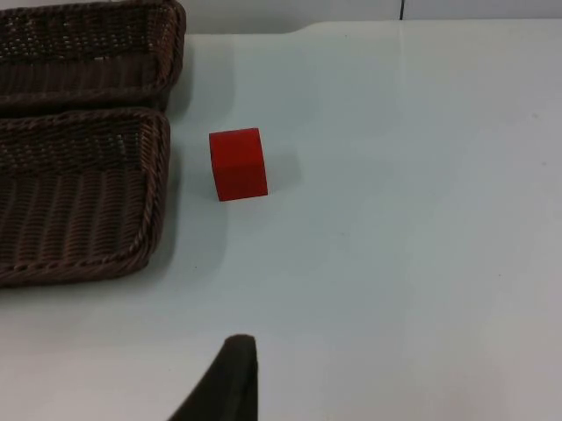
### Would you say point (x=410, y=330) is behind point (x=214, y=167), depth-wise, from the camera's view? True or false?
false

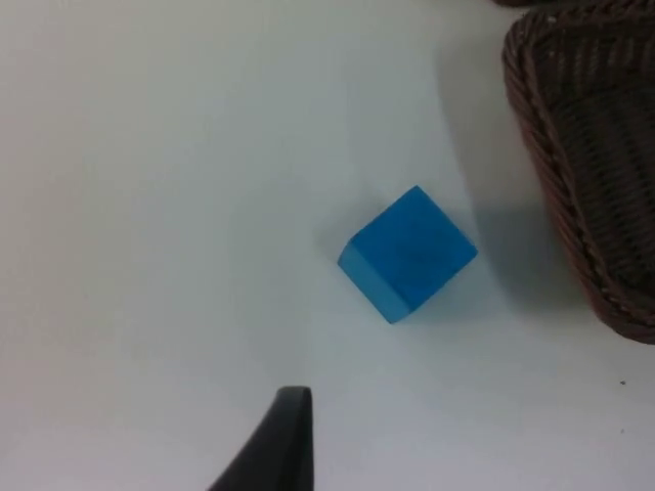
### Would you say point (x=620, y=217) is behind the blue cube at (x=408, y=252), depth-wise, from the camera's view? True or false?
true

